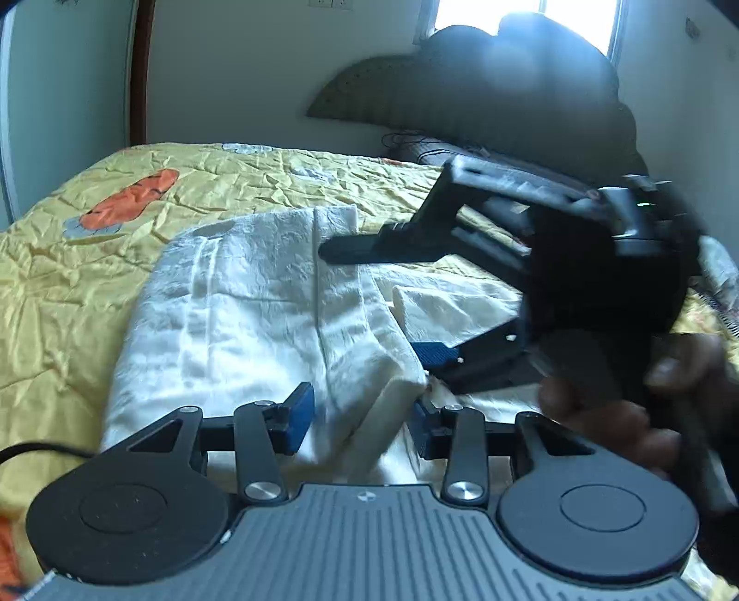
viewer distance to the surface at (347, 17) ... 38.5 inches
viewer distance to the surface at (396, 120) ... 49.0 inches
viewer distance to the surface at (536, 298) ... 5.2 inches
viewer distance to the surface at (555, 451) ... 3.0 inches
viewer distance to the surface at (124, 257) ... 10.3 inches
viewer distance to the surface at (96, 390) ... 6.2 inches
